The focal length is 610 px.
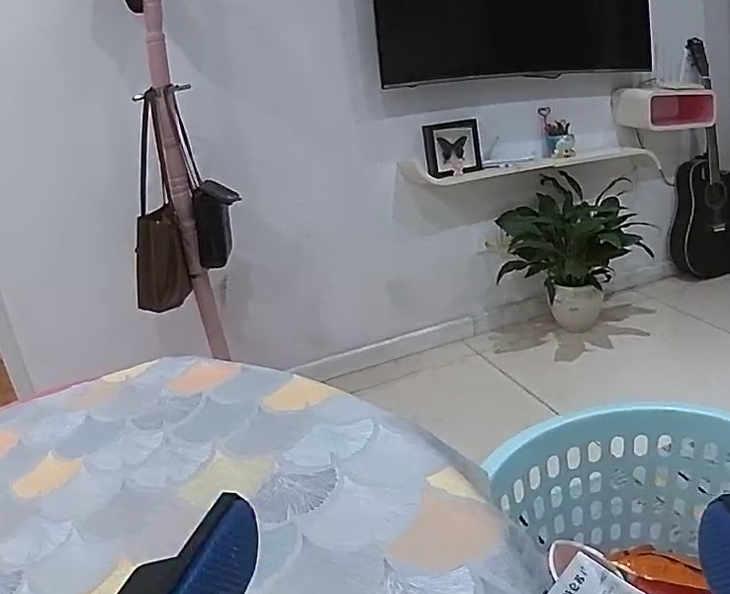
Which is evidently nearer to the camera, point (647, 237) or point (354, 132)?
point (354, 132)

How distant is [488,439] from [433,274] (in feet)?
2.221

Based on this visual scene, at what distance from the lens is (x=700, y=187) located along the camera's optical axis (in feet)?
7.355

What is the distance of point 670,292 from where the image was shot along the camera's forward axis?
7.352 ft

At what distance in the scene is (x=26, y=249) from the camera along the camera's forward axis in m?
1.646

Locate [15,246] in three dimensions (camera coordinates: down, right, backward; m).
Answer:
(-0.171, -1.073, -1.631)

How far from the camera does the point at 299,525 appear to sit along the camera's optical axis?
0.291 metres

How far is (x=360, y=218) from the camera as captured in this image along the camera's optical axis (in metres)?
1.937

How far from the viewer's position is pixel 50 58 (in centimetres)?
151.5

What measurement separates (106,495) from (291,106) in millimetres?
1593

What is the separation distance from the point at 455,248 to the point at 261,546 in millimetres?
1841

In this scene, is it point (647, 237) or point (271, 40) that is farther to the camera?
point (647, 237)

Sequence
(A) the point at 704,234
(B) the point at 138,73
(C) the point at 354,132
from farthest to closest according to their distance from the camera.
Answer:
(A) the point at 704,234
(C) the point at 354,132
(B) the point at 138,73

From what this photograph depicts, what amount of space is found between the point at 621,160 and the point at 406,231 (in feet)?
2.996

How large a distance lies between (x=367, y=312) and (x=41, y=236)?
1092 mm

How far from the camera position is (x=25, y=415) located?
456mm

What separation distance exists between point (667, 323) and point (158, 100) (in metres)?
1.812

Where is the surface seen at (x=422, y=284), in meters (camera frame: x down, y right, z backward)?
(-0.042, 0.195, -2.062)

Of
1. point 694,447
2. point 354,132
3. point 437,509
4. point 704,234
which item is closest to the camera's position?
point 437,509

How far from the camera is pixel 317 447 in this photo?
35.0 cm

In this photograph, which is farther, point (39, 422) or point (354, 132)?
point (354, 132)

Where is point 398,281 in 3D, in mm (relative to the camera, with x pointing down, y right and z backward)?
(-51, 110, -2034)

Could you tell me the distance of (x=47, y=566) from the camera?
28.6cm
